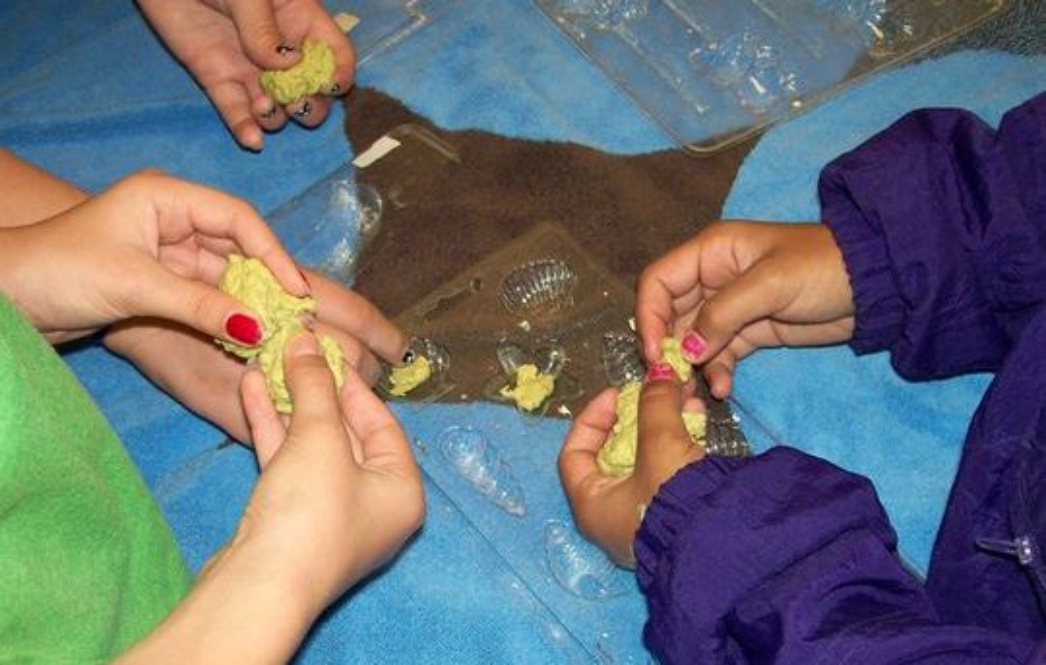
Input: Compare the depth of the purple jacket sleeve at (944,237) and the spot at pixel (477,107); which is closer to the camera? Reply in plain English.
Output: The purple jacket sleeve at (944,237) and the spot at pixel (477,107) differ in depth, and the closer of them is the purple jacket sleeve at (944,237).
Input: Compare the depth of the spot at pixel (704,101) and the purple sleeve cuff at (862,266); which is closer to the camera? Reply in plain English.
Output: The spot at pixel (704,101) and the purple sleeve cuff at (862,266) differ in depth, and the closer of them is the purple sleeve cuff at (862,266).
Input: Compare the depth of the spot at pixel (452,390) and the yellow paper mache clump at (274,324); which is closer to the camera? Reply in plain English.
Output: The spot at pixel (452,390) and the yellow paper mache clump at (274,324) differ in depth, and the closer of them is the yellow paper mache clump at (274,324).
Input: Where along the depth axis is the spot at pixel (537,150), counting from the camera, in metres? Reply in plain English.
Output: The spot at pixel (537,150) lies at roughly 1.228 m from the camera.
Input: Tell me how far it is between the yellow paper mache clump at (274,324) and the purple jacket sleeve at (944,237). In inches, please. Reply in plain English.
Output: The distance from the yellow paper mache clump at (274,324) to the purple jacket sleeve at (944,237) is 15.5 in.
